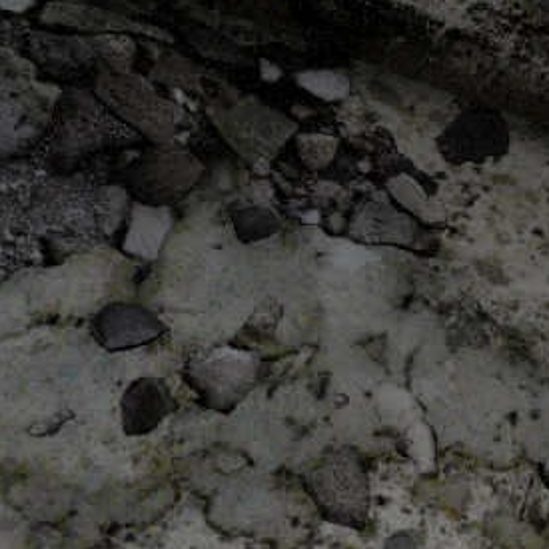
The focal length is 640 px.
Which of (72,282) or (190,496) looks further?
(72,282)

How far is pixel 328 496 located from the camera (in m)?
1.70

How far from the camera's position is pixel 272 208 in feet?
7.20

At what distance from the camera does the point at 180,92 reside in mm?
2189

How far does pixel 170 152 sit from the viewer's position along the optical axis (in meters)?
2.11

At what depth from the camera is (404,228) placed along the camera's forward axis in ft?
7.28

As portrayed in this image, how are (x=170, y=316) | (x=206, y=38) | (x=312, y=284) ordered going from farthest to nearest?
1. (x=206, y=38)
2. (x=312, y=284)
3. (x=170, y=316)

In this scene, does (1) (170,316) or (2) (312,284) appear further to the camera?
(2) (312,284)

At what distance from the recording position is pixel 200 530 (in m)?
1.62

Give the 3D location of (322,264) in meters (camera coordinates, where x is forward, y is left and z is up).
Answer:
(2.10, -0.17, 0.03)

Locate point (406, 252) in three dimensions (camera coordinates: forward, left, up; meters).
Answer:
(2.17, -0.47, 0.07)

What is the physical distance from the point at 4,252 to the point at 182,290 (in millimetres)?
501

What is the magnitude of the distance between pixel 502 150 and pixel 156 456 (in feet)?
5.82

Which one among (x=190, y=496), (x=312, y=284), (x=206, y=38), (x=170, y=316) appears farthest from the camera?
(x=206, y=38)

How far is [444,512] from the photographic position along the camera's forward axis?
5.60 feet

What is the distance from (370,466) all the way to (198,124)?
4.04 feet

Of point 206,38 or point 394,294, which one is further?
point 206,38

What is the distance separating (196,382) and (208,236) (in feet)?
1.65

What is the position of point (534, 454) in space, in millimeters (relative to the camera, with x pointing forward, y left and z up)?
(1829, -788, -544)

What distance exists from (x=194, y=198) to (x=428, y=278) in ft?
2.70

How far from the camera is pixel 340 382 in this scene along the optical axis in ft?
6.17

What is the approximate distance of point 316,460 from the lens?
68.7 inches

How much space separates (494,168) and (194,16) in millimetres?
1353
